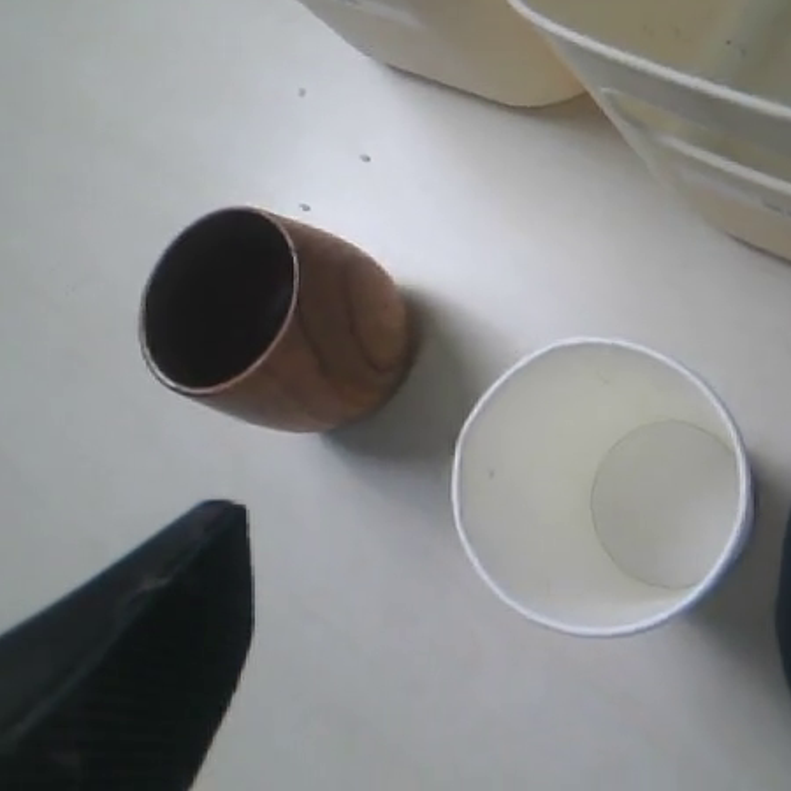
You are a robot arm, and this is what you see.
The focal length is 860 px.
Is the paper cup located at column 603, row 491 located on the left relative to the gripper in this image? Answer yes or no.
No
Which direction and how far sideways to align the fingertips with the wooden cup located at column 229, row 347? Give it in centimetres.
Left by 10.9 centimetres
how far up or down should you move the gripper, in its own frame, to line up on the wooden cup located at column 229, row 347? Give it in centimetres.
Down by 4.9 centimetres
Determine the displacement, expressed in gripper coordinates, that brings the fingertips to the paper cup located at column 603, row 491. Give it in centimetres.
Right by 2.9 centimetres; down by 8.2 centimetres; forward by 15.7 centimetres
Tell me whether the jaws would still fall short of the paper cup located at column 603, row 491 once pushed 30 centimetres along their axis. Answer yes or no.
No
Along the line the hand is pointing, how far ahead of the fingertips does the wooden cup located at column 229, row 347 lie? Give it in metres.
0.207 metres
